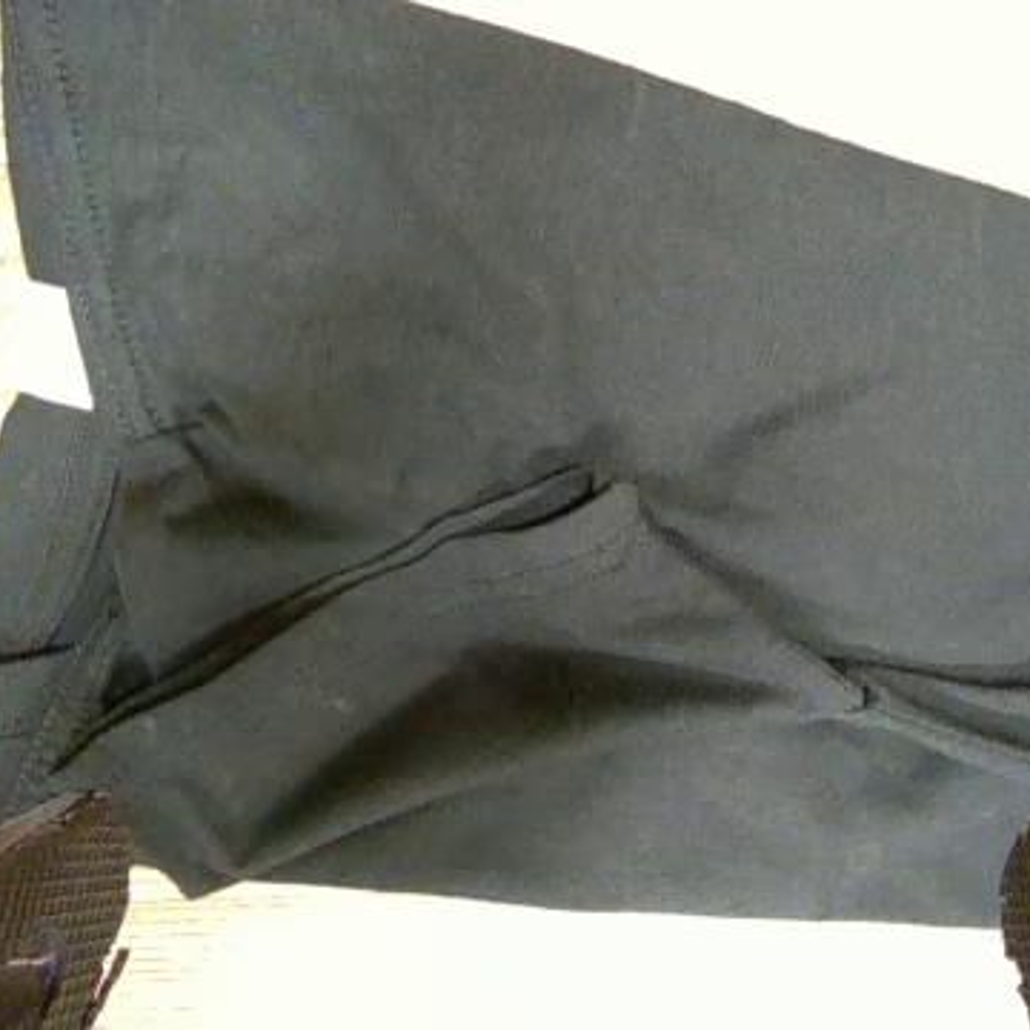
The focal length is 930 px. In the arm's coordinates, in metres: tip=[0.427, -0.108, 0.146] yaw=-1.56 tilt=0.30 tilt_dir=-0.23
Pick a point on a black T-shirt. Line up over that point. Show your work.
Black T-shirt: at (699, 510)
Spot straight below the gripper: (527, 548)
Gap right in the picture ≈ 0.046 m
Gap up in the picture ≈ 0.010 m
Picture right, in the arm's axes = (cos(yaw), sin(yaw)) = (cos(-1.56), sin(-1.56)) = (0.011, -1.000)
Picture up, in the arm's axes = (-sin(yaw), cos(yaw)) = (1.000, 0.011)
Move = gap right × picture right + gap up × picture up = 0.046 × (0.011, -1.000) + 0.010 × (1.000, 0.011) = (0.011, -0.046) m
Goal = tip + move = (0.427, -0.108) + (0.011, -0.046) = (0.438, -0.154) m
Distance to move = √(0.011² + (-0.046)²) = 0.047 m
Lined up already (within 0.02 m)? 0.047 ≥ 0.02, so no
